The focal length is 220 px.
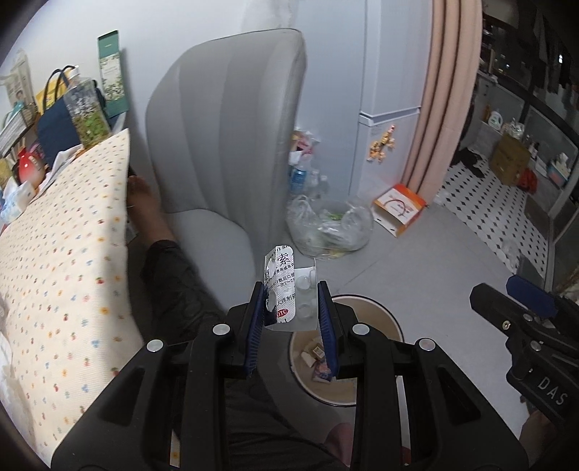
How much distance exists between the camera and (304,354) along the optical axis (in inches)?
22.14

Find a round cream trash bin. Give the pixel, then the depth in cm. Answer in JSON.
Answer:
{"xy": [384, 319], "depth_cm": 43.5}

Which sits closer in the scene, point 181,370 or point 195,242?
point 181,370

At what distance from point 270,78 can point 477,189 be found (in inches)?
75.36

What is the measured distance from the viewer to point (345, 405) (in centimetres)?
31.2

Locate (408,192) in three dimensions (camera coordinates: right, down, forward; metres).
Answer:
(0.669, -0.220, 1.117)

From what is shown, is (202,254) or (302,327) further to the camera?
(202,254)

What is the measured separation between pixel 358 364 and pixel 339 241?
851mm

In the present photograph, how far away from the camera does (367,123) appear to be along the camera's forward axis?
70.5 cm

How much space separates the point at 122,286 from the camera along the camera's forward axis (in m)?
0.171

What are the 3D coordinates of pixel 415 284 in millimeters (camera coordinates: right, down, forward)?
(585, 242, 889)

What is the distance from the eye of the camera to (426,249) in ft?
3.290

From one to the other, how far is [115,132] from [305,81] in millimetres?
773

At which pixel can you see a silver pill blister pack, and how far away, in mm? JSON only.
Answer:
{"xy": [286, 290], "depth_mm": 107}

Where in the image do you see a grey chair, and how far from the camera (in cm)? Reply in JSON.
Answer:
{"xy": [224, 145], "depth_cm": 44.3}

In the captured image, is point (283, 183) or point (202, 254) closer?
point (283, 183)

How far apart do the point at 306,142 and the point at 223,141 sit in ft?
2.119

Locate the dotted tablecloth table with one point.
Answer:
(65,254)

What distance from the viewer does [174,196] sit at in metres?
0.582

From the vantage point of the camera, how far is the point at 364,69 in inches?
22.38

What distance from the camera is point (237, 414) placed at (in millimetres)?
185
